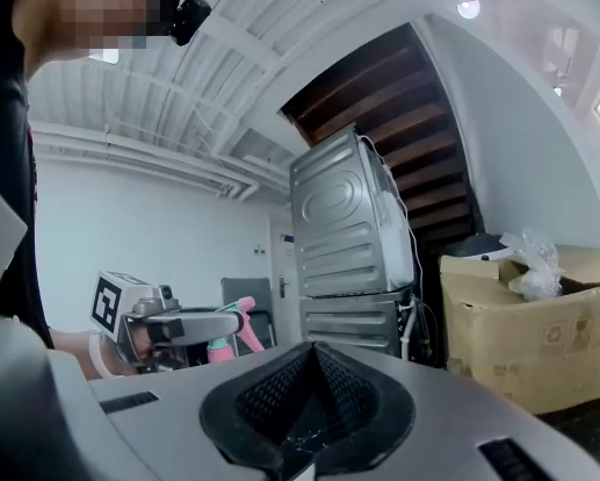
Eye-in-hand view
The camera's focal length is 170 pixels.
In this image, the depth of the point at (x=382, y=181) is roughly 0.8 m.
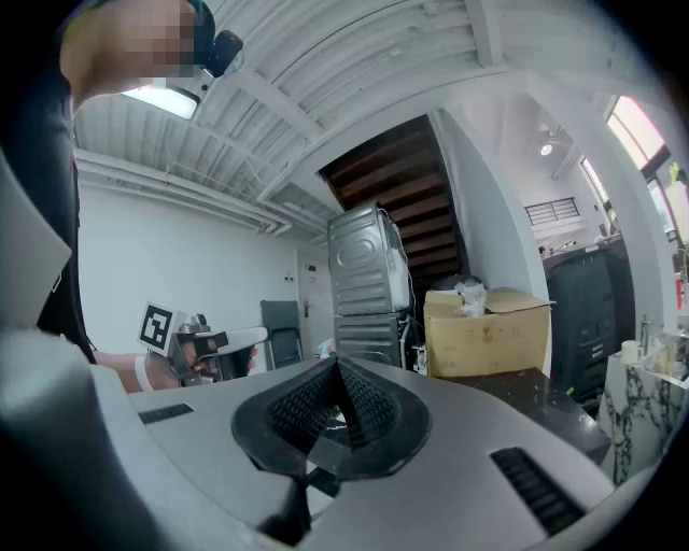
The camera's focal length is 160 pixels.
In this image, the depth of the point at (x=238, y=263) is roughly 2.0 m.
